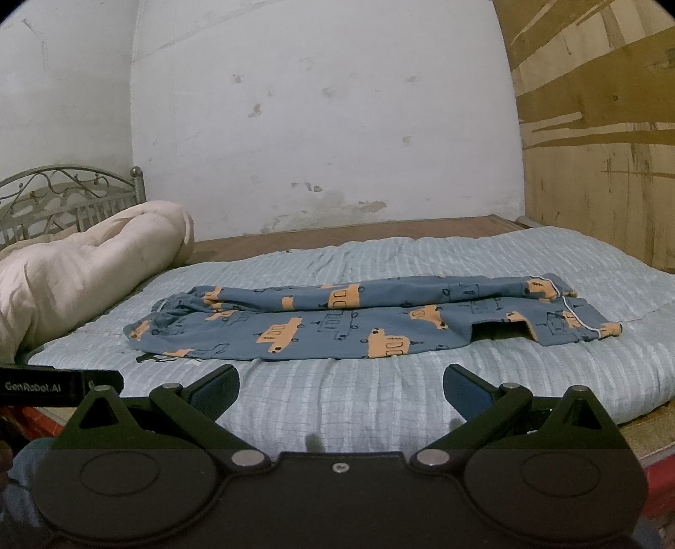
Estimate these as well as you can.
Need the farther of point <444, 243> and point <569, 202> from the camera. Point <569, 202>
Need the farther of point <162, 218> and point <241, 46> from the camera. Point <241, 46>
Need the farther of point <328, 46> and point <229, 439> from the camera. Point <328, 46>
